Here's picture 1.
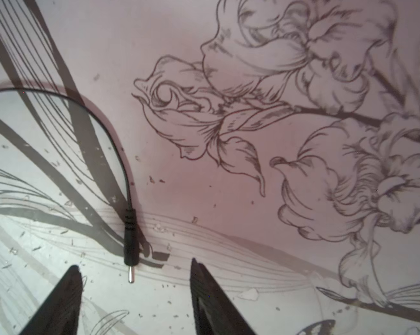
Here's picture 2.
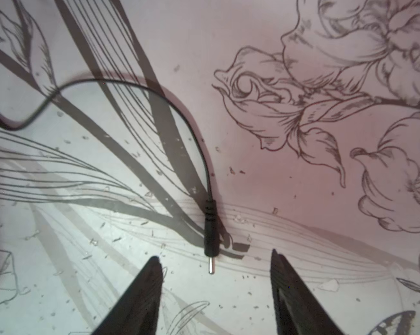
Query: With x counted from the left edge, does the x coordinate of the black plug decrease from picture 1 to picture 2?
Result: No.
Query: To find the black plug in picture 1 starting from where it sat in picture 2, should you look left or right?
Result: Left.
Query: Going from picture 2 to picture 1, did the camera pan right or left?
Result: Right.
